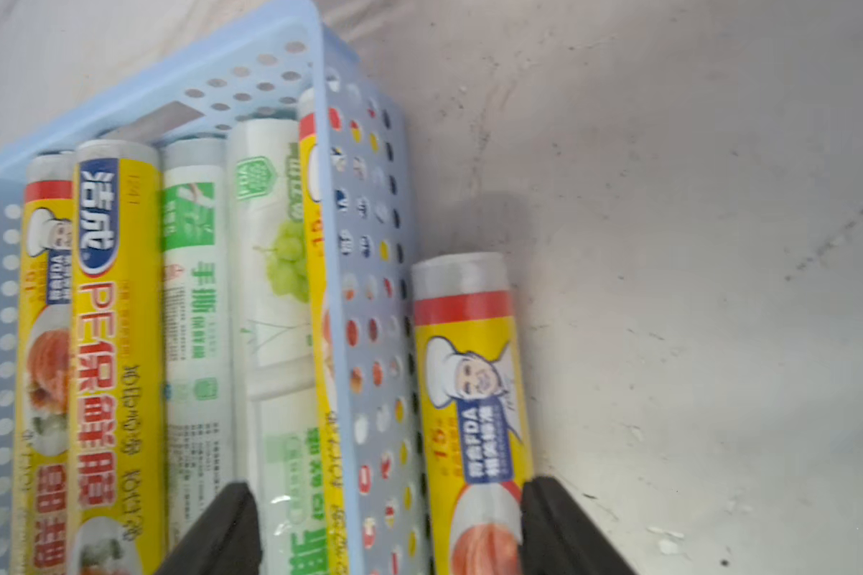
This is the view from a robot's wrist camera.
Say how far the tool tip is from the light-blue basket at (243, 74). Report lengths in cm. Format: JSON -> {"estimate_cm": 18.2}
